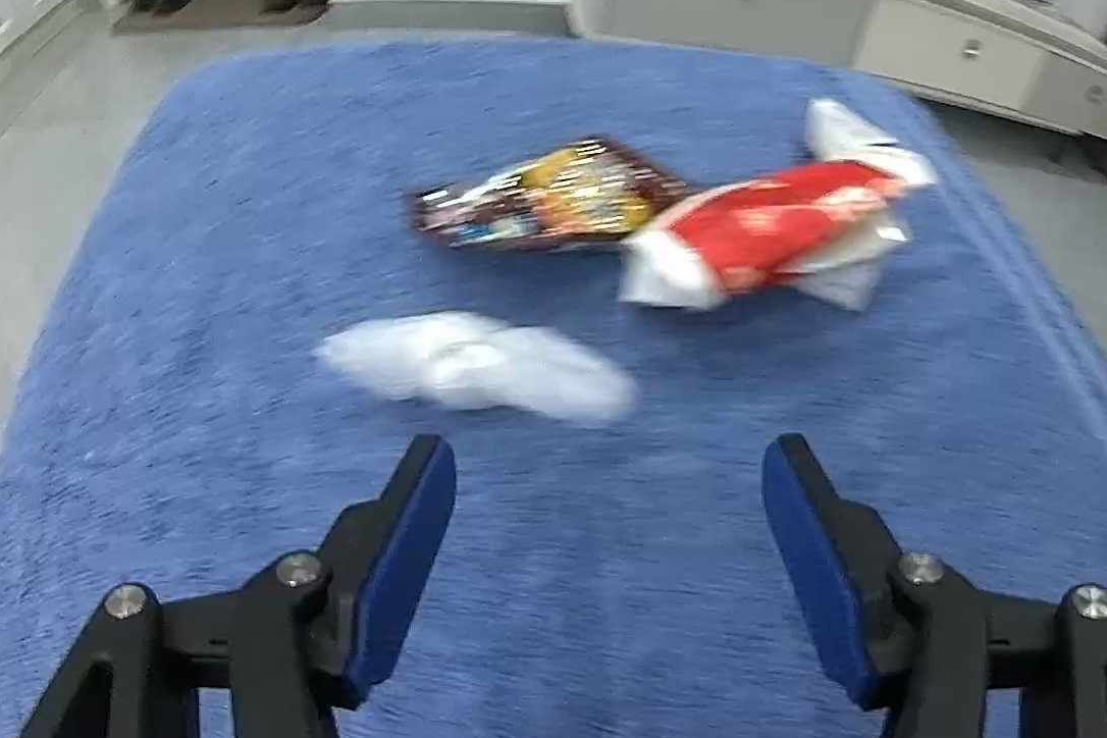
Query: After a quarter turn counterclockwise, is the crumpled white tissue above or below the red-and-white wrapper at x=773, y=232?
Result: below
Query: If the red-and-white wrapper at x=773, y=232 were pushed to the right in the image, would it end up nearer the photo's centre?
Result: no
